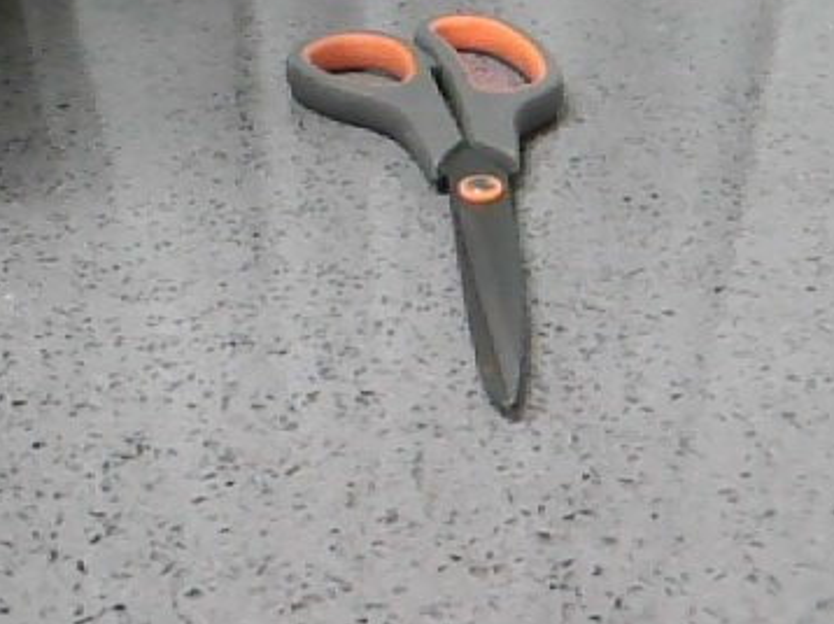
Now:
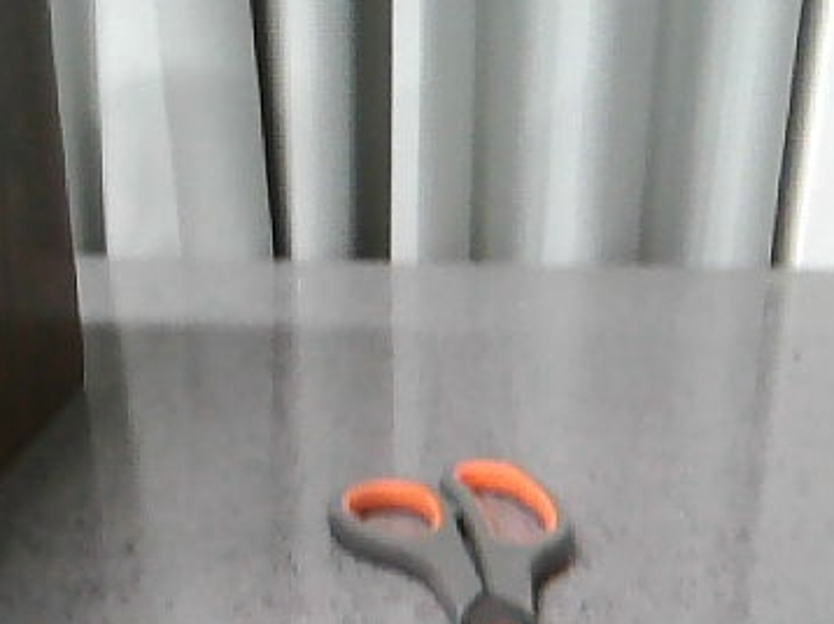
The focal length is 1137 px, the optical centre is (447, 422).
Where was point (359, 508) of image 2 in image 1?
[322, 63]
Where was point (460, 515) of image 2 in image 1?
[437, 69]
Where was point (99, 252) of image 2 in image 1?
out of view
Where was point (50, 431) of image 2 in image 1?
out of view
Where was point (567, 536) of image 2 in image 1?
[557, 90]
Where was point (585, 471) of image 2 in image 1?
[579, 31]
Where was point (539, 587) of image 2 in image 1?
[525, 142]
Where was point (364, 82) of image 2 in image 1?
out of view
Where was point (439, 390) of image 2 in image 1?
out of view
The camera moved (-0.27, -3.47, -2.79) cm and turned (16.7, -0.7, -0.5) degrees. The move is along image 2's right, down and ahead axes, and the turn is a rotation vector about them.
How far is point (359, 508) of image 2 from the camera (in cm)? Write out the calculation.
Same point in image 1: (322, 63)
Lens distortion: small
Corrected for the turn = (322, 63) rotated by (-16.7, 0.7, 0.5) degrees = (343, 405)
Parallax in y = 405 - 508 = -103 px
Pixels from centre = 405 - 422 = -17 px
Depth = (focal length * move down - pixels from centre * move ahead) / parallax = (1137 * (-3.47) - (-17) * (-2.79)) / (-103) = (-3945.39 - 47.43) / (-103) = -3992.82 / (-103) = 38.8 cm
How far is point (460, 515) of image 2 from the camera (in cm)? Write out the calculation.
Same point in image 1: (437, 69)
Lens distortion: small
Corrected for the turn = (437, 69) rotated by (-16.7, 0.7, 0.5) degrees = (453, 411)
Parallax in y = 411 - 515 = -104 px
Pixels from centre = 411 - 422 = -11 px
Depth = (focal length * move down - pixels from centre * move ahead) / parallax = (1137 * (-3.47) - (-11) * (-2.79)) / (-104) = (-3945.39 - 30.69) / (-104) = -3976.08 / (-104) = 38.2 cm
